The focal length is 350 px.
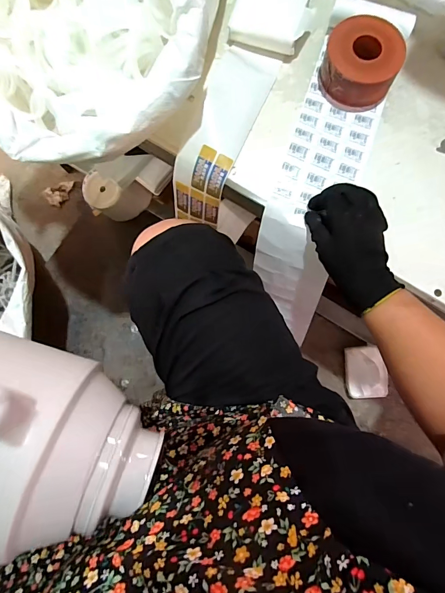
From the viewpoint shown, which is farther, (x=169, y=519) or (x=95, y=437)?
(x=95, y=437)

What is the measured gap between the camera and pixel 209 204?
506 mm

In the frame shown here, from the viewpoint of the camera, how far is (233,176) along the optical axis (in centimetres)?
45.7

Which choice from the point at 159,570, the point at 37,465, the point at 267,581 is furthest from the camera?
the point at 37,465

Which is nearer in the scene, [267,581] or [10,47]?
[267,581]

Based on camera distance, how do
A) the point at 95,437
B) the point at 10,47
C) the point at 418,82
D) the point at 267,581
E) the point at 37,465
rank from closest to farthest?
1. the point at 267,581
2. the point at 37,465
3. the point at 95,437
4. the point at 10,47
5. the point at 418,82

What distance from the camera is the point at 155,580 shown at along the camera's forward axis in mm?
204

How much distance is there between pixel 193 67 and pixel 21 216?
93.0cm

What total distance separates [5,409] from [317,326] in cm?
76.3

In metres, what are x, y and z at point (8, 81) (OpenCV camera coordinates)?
(-0.247, -0.249, 0.410)

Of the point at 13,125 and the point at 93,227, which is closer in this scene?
the point at 13,125

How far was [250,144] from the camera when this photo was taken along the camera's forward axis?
458 millimetres

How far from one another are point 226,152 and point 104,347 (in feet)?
2.045

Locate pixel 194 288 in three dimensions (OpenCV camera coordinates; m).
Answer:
(-0.032, -0.009, 0.401)

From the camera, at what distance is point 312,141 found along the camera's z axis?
1.482ft

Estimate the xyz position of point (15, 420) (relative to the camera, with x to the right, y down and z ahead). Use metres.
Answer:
(-0.127, 0.077, 0.221)

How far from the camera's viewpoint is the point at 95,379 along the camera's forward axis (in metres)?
0.293

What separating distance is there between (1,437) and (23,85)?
17.13 inches

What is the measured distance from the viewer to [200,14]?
13.65 inches

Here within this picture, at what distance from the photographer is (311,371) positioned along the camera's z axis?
0.473 metres

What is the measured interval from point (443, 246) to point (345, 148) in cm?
18.3

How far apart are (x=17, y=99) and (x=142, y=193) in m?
0.425

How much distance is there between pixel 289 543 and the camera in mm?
186
